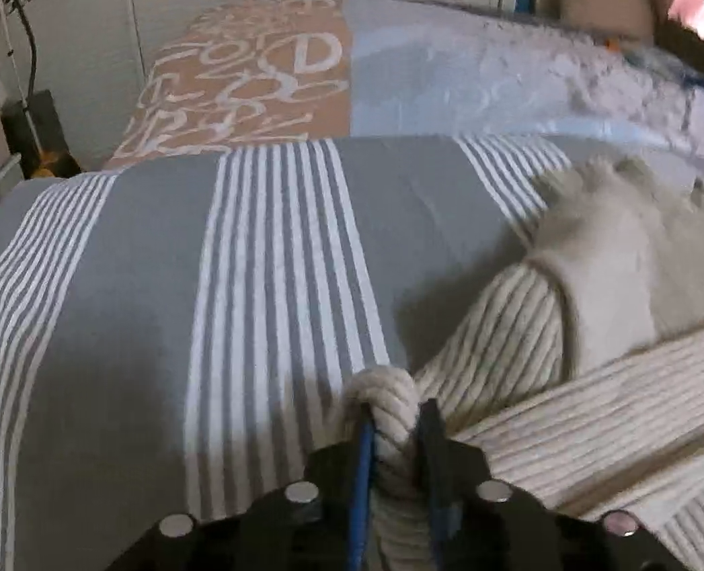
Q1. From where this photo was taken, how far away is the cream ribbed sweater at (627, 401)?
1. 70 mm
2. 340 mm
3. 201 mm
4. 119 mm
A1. 4.

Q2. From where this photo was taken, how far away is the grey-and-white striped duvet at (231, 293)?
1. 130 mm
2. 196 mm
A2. 2.

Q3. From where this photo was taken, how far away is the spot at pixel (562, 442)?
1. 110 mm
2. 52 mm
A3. 1.

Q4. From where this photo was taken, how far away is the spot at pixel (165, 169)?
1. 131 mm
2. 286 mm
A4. 2.

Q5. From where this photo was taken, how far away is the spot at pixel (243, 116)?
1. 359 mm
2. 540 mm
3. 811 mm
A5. 3.

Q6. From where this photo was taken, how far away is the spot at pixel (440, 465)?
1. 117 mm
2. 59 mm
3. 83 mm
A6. 3.

